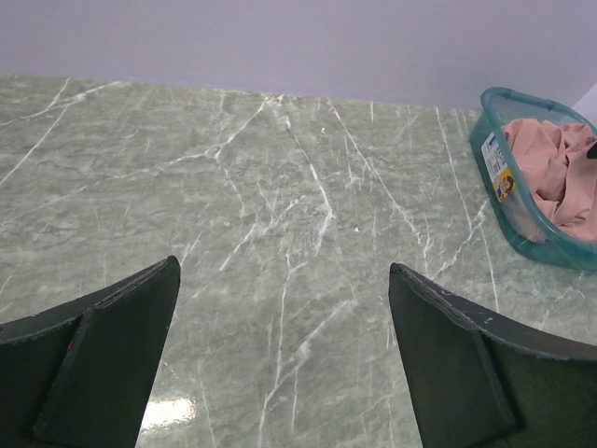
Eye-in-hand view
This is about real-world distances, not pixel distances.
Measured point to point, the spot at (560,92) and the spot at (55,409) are 100.3 cm apart.
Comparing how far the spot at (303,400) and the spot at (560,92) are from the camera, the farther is the spot at (560,92).
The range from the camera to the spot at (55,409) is 7.5 cm.
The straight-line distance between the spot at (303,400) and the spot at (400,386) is 11.2 cm.
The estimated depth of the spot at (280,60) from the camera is 59.5 cm.
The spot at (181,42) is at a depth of 54.1 cm.
